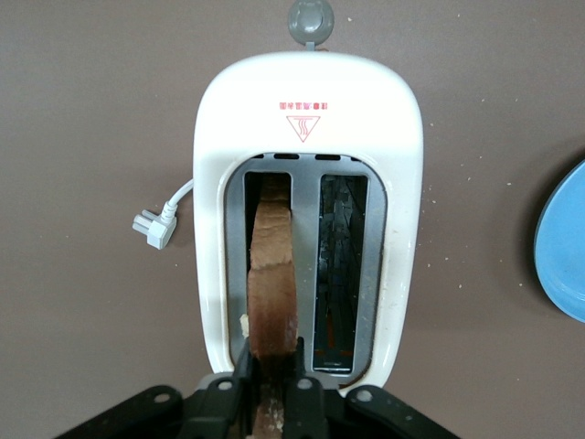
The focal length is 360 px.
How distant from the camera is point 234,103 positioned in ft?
0.58

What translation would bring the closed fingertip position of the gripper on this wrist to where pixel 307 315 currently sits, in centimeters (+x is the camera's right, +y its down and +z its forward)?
(1.8, -0.5, 5.4)

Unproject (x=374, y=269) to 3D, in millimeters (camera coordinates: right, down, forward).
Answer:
(45, 26, 203)

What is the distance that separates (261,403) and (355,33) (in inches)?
11.86

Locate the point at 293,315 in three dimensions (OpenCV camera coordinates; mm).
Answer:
(-1, 37, 139)

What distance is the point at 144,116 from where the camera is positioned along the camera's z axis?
1.112 feet

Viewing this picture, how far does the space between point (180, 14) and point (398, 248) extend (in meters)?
0.28

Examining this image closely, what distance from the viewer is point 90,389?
1.435 ft

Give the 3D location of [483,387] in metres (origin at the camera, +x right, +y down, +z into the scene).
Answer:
(0.219, 0.192, 0.410)

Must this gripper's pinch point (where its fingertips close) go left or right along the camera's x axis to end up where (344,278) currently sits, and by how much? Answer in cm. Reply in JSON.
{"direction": "right", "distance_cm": 4.0}

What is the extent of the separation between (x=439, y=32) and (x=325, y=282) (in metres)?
0.25

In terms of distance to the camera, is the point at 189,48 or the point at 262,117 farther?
the point at 189,48

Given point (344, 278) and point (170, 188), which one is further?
point (170, 188)

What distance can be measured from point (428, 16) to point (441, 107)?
3.07 inches

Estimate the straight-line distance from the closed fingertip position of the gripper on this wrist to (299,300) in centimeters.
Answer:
5.4

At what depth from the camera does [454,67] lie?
0.32m

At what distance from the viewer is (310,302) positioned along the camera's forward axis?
0.706ft

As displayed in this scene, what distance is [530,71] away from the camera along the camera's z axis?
1.026 feet

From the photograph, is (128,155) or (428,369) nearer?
(128,155)

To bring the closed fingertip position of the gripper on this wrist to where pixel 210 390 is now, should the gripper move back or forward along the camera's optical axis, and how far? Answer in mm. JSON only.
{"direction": "back", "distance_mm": 49}

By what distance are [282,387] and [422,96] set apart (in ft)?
0.94

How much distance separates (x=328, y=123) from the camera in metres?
0.18

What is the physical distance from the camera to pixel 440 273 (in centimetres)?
37.2

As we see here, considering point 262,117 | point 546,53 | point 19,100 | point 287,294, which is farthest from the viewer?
point 19,100

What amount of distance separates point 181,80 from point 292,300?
0.885 ft

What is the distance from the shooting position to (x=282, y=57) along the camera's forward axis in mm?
180

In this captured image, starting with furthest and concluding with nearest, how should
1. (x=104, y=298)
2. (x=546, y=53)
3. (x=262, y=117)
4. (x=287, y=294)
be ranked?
(x=104, y=298), (x=546, y=53), (x=262, y=117), (x=287, y=294)
